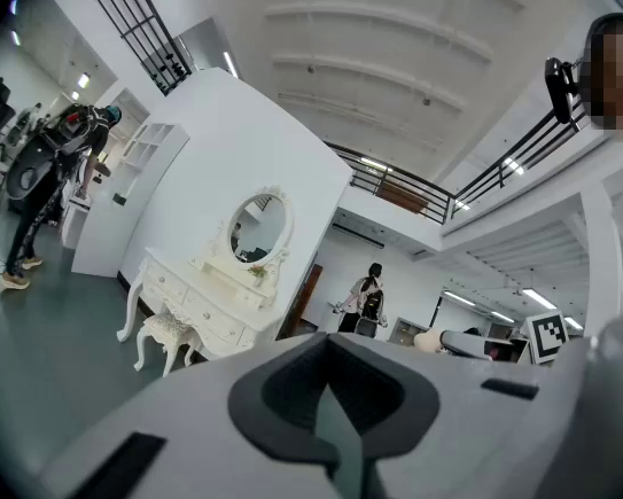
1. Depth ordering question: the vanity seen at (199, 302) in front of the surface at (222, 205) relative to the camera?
Yep.
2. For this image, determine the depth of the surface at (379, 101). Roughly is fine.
About 3.9 m.
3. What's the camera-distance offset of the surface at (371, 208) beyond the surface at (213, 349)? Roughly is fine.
About 2.3 m.
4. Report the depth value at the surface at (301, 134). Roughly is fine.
About 1.5 m.
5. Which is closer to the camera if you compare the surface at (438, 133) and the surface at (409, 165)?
The surface at (438, 133).
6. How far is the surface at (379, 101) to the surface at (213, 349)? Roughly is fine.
About 6.2 m.
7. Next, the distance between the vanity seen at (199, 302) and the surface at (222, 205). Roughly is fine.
About 0.9 m.
